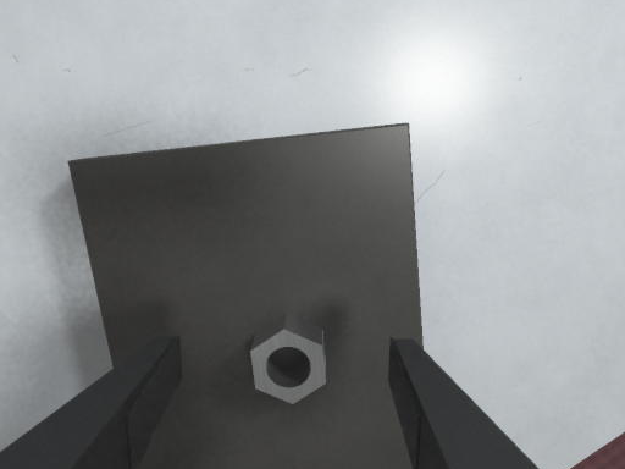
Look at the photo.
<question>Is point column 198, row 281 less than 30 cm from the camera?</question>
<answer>yes</answer>
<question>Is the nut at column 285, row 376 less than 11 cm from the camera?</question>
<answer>no</answer>
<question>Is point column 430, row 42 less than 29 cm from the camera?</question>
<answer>yes</answer>
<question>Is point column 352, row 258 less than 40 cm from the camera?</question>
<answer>yes</answer>
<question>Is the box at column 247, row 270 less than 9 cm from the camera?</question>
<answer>no</answer>
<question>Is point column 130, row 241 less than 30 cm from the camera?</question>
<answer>yes</answer>
